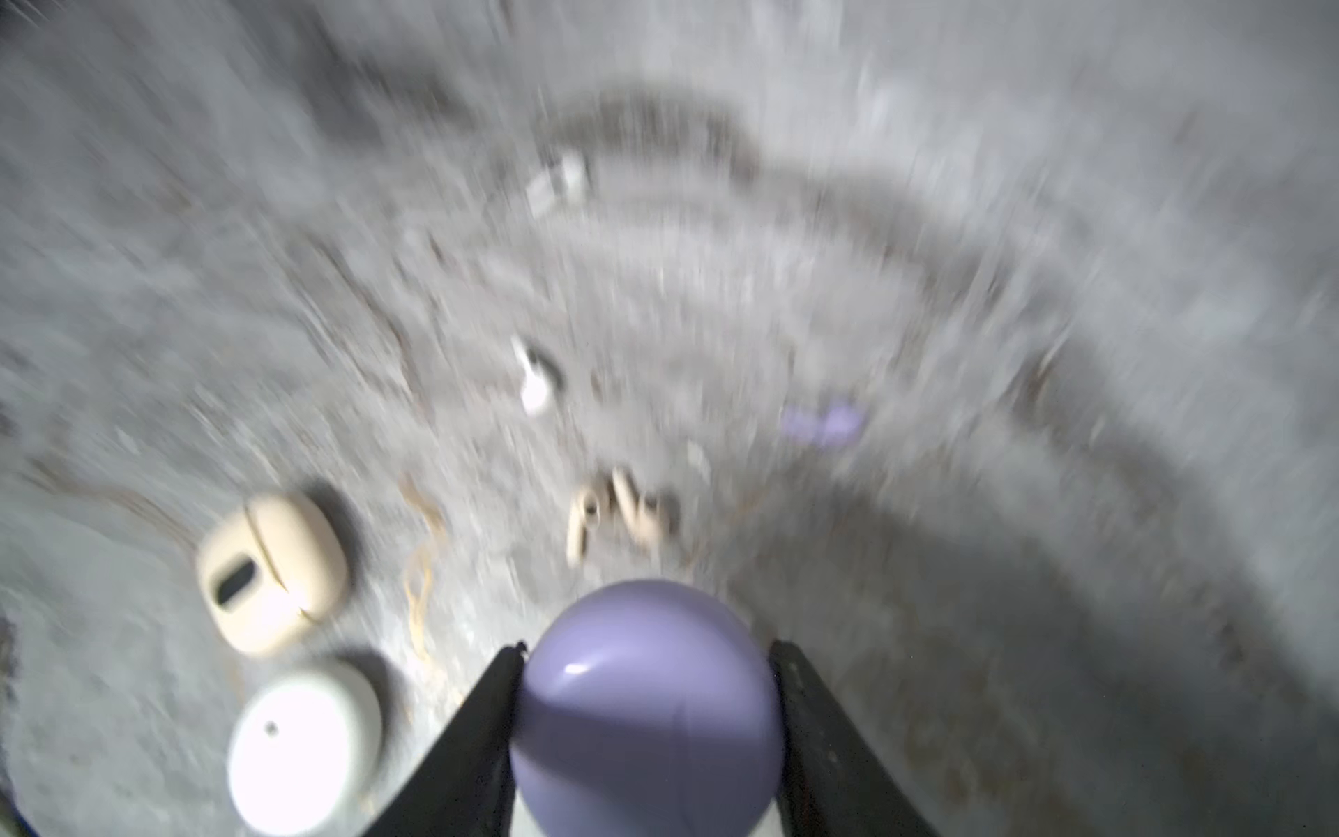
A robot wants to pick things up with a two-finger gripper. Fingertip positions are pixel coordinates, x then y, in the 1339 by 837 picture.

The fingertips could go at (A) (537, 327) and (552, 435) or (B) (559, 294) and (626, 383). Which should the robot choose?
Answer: A

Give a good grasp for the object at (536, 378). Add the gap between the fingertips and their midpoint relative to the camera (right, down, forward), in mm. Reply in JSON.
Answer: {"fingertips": [[477, 386], [607, 375]], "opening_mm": 58, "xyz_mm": [-46, -11, 206]}

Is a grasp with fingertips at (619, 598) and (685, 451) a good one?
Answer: Yes

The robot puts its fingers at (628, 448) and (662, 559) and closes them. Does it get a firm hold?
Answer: Yes

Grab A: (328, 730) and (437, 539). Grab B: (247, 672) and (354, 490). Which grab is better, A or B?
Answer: B

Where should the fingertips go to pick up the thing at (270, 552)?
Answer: [[188, 626], [386, 495]]

